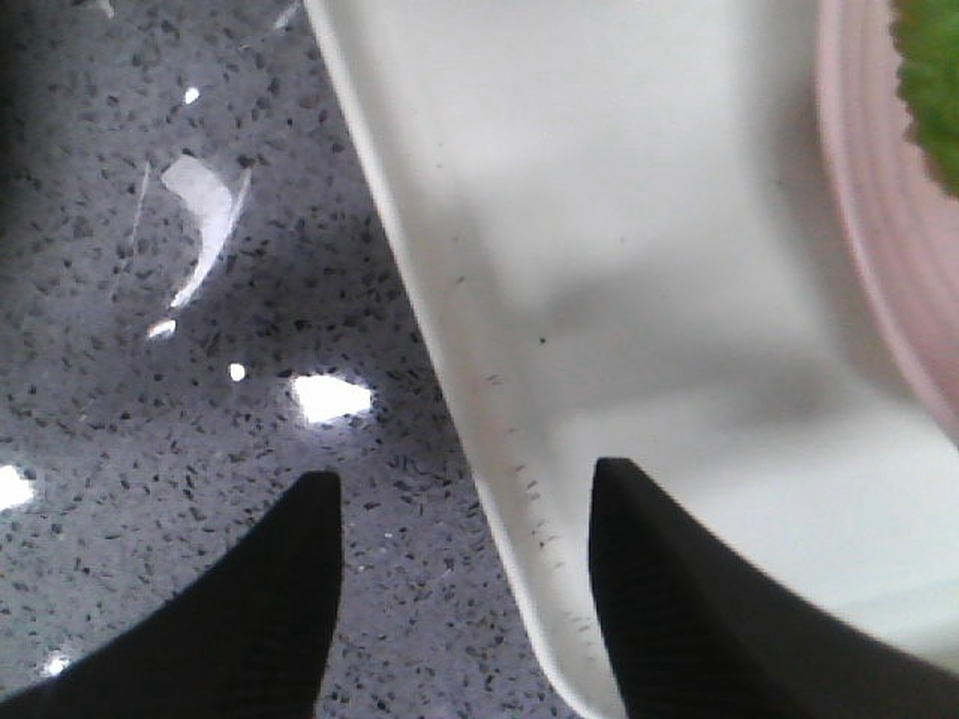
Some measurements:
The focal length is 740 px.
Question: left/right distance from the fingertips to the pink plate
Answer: Best guess: 0.079m right.

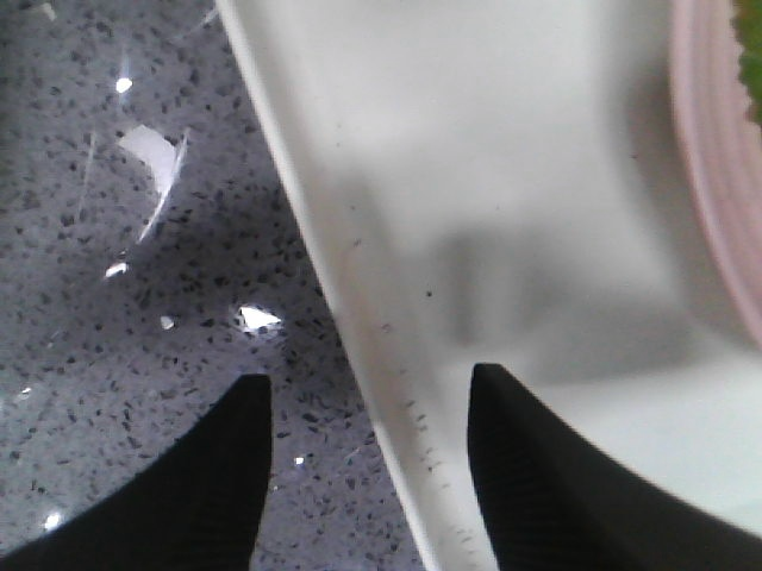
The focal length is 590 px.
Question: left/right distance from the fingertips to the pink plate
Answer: Best guess: 0.069m right.

